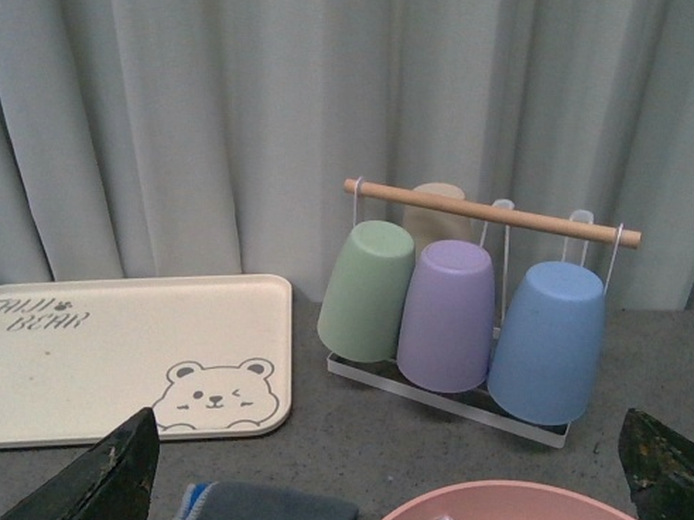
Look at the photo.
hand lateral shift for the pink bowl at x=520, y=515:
right: 3.9 inches
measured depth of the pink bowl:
12.6 inches
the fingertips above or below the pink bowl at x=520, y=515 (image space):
above
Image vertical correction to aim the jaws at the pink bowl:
down
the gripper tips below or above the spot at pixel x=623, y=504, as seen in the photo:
above
